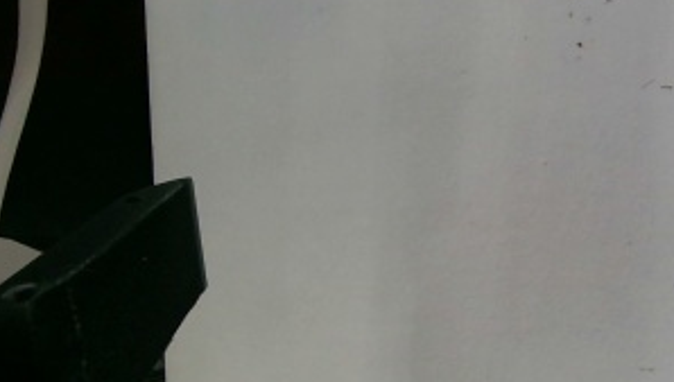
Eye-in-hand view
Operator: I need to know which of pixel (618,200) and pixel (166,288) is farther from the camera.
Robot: pixel (618,200)
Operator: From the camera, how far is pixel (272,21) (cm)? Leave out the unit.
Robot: 21
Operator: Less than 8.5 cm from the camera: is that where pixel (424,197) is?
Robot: No.
